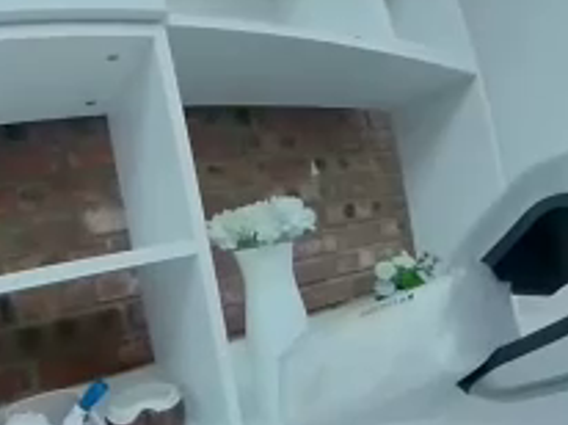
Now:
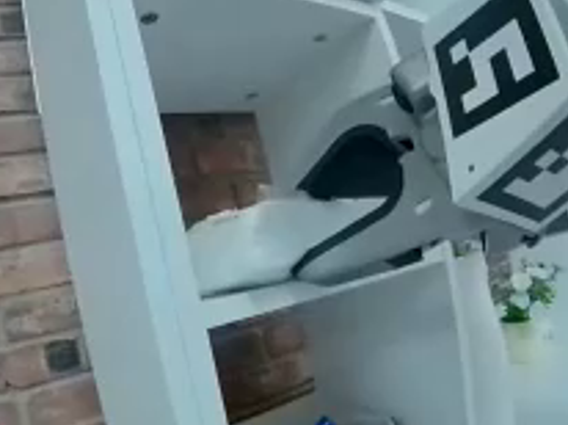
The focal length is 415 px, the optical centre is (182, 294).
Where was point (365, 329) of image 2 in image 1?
[168, 309]
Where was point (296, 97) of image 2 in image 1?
[122, 105]
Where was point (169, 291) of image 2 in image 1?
out of view
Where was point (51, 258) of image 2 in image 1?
out of view
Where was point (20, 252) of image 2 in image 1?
out of view
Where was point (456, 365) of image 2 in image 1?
[213, 345]
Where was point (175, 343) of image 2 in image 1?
out of view
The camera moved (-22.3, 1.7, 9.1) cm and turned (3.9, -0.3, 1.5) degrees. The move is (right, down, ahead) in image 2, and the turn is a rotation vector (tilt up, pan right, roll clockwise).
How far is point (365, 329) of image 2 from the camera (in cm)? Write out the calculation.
Match in image 1: (168, 309)
Lens distortion: too large to triangulate
Depth ≈ 45.3 cm
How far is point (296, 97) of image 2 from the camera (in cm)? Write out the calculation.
Match in image 1: (122, 105)
Lens distortion: too large to triangulate
Depth ≈ 46.6 cm
